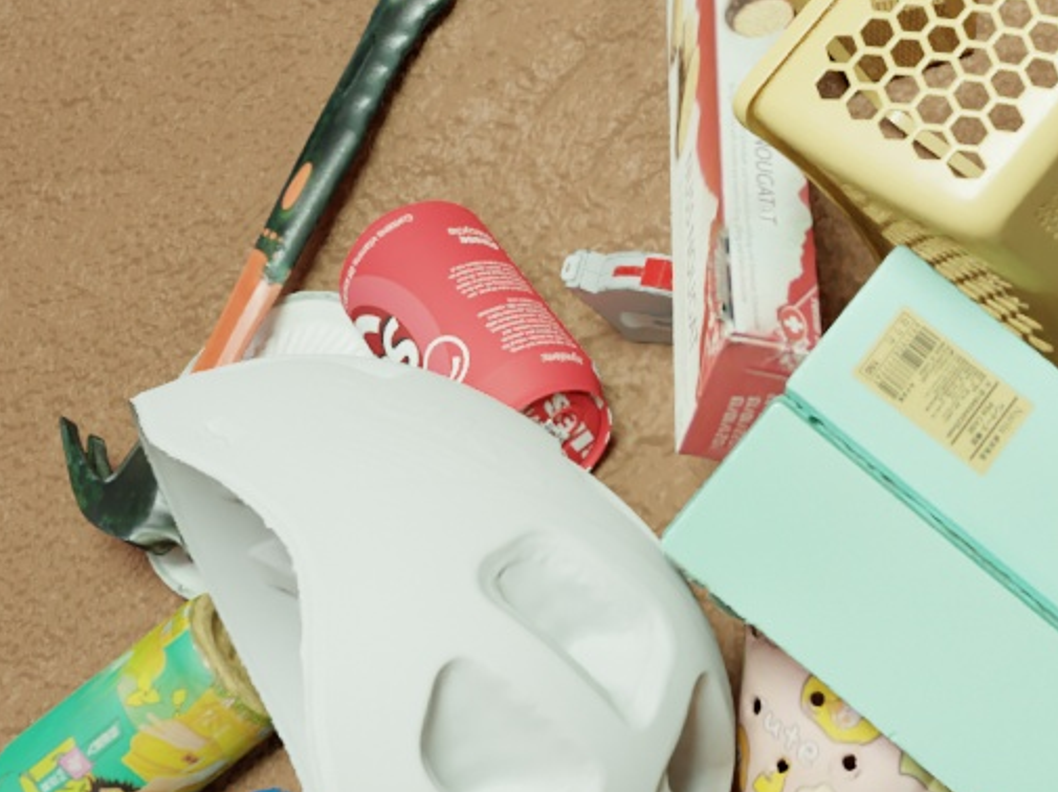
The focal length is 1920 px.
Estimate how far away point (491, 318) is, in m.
0.805
